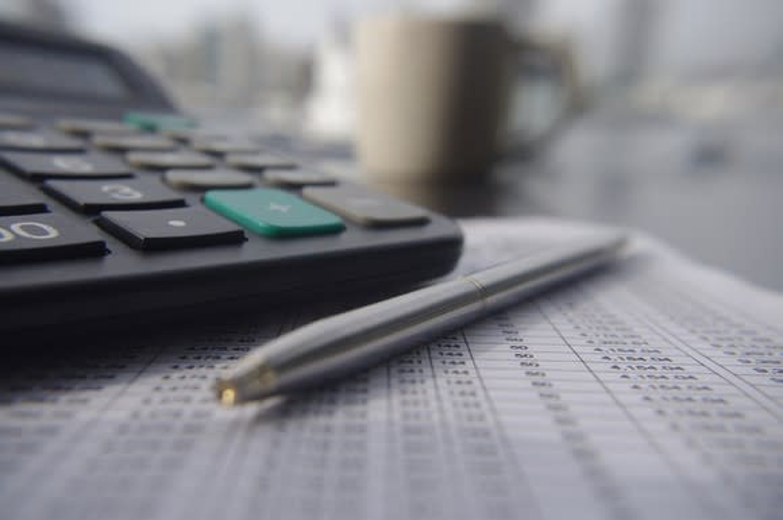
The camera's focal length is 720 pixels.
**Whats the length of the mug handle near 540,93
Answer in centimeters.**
around 6.9 centimeters

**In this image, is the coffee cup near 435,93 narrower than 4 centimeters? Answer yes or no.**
no

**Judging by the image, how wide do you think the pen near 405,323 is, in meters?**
around 0.010 meters

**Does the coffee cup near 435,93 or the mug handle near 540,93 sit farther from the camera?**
the mug handle

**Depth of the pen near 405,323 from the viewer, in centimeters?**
around 13.9 centimeters

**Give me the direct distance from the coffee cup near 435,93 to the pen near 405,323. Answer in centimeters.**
around 21.7 centimeters

